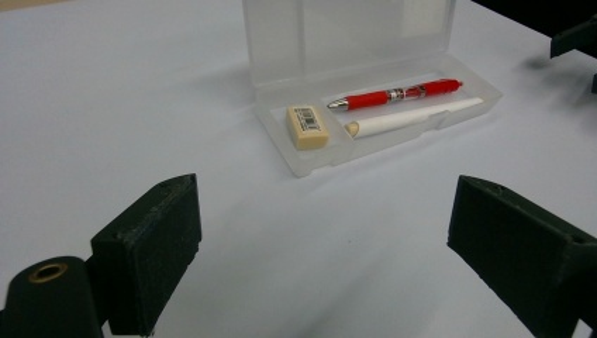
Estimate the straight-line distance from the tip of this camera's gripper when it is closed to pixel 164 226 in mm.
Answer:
58

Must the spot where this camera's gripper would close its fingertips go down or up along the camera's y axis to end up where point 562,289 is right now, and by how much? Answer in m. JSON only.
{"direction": "down", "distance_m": 0.019}

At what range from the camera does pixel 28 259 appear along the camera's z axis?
148 mm

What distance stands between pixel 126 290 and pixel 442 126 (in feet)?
0.845

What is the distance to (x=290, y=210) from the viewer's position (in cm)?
18.6

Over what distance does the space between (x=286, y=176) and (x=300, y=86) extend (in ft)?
0.257

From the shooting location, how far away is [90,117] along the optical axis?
0.211m

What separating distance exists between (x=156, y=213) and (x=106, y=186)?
0.440ft

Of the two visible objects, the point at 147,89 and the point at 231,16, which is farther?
the point at 231,16

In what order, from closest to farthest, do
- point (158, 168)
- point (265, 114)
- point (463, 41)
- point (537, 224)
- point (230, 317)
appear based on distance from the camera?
point (537, 224) → point (230, 317) → point (158, 168) → point (265, 114) → point (463, 41)

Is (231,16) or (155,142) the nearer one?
(155,142)

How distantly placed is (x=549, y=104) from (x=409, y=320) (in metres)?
0.290

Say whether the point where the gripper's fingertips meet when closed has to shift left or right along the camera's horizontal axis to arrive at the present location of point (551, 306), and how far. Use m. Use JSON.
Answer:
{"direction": "right", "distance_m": 0.045}

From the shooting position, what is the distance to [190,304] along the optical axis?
0.146 metres

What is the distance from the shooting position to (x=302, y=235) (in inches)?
6.96

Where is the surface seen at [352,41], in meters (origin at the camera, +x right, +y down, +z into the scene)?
(0.045, -0.104, 0.248)

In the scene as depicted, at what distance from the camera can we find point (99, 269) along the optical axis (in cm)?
6.2

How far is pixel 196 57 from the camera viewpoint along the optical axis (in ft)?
0.898

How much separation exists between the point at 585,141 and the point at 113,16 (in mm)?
462

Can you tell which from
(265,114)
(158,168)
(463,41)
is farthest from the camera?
(463,41)

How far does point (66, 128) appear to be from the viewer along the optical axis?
20.2 centimetres

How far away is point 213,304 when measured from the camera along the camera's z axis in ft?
0.482

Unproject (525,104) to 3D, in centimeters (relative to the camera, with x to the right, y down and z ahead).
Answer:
(22.9, -6.4, 30.2)

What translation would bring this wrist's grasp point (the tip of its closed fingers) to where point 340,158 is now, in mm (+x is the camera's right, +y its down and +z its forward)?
(19, -14, 98)

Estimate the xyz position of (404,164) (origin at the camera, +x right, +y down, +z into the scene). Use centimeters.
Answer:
(8.0, -0.3, 22.6)

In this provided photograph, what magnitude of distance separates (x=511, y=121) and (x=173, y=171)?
0.964ft

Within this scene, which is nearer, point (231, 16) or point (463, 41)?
point (231, 16)
